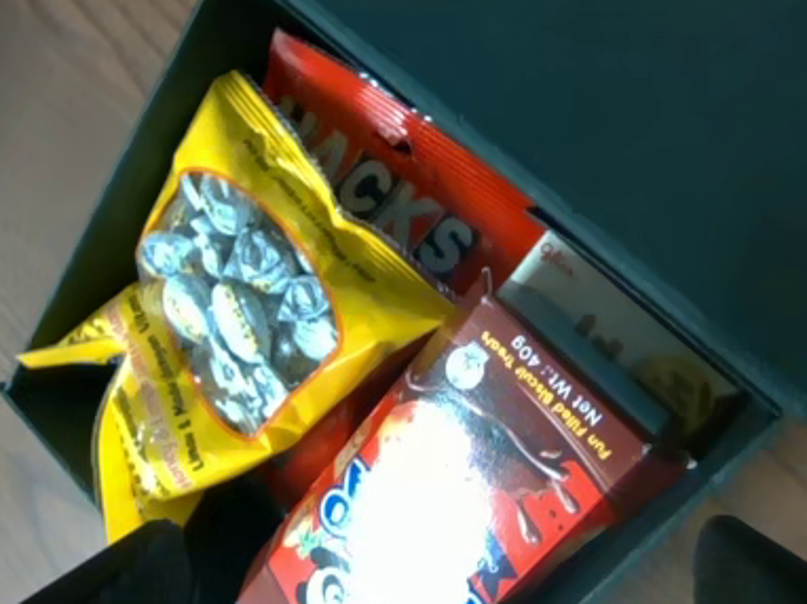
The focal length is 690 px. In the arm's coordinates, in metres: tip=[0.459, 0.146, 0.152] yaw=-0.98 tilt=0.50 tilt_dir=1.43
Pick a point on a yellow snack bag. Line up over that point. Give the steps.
Yellow snack bag: at (275, 303)
Going straight down, the gripper lands at: (560, 425)
Error right in the picture ≈ -0.093 m
Error up in the picture ≈ 0.028 m
Picture right, in the arm's axes = (cos(yaw), sin(yaw)) = (cos(-0.98), sin(-0.98)) = (0.557, -0.830)
Picture up, in the arm's axes = (-sin(yaw), cos(yaw)) = (0.830, 0.557)
Move = error right × picture right + error up × picture up = -0.093 × (0.557, -0.830) + 0.028 × (0.830, 0.557) = (-0.029, 0.093) m
Target = tip + move = (0.459, 0.146) + (-0.029, 0.093) = (0.430, 0.239) m
Length of the move = √((-0.029)² + 0.093²) = 0.097 m
Lined up to begin with (within 0.02 m)? 0.097 ≥ 0.02, so no
